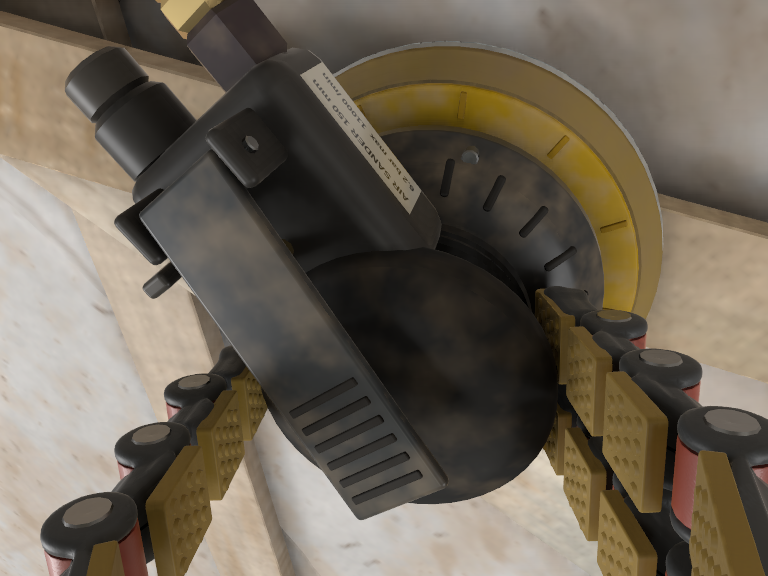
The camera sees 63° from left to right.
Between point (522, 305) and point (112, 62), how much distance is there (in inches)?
4.55

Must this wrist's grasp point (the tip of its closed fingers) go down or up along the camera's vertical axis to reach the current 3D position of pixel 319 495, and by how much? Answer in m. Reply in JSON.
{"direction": "down", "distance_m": 0.102}

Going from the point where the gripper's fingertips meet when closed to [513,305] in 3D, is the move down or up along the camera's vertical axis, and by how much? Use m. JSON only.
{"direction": "up", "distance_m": 0.024}

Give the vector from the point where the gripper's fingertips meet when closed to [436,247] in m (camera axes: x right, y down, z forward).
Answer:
(0.009, -0.039, 0.001)

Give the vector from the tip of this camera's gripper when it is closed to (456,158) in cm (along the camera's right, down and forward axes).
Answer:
(1.6, -6.5, 1.1)

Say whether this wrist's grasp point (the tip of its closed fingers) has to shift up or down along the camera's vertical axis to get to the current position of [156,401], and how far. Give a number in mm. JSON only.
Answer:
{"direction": "down", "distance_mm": 38}

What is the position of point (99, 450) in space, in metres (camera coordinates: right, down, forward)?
(-0.200, 0.114, 0.439)

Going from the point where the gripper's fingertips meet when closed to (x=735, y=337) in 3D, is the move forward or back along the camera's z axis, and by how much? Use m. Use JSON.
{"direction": "forward", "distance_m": 0.055}

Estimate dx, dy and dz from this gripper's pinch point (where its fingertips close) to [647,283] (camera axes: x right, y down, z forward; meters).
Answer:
(0.082, -0.029, 0.039)

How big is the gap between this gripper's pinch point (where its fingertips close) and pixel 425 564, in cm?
27.2

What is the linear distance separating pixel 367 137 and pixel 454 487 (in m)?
0.09

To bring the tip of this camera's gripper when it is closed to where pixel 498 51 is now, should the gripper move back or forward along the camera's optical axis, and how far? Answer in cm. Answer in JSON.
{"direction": "forward", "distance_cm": 2.5}

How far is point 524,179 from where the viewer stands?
17.8cm

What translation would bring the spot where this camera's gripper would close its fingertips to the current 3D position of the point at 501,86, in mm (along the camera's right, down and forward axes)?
(30, -87, 17)

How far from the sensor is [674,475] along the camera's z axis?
102 millimetres

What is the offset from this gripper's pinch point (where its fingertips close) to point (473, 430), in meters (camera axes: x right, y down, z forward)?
(0.017, 0.007, -0.014)

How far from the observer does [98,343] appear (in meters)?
0.38

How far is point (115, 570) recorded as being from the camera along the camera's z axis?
0.10m

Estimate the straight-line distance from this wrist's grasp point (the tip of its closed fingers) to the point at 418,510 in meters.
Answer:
0.23

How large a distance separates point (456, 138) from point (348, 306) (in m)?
0.07
